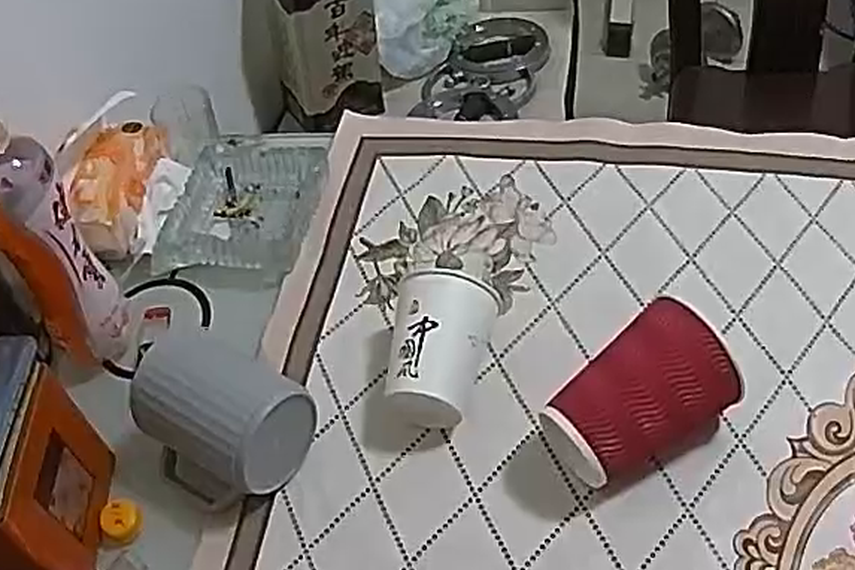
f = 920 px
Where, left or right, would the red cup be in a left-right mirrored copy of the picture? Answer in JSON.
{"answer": "left"}
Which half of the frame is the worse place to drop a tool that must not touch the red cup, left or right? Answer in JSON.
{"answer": "right"}
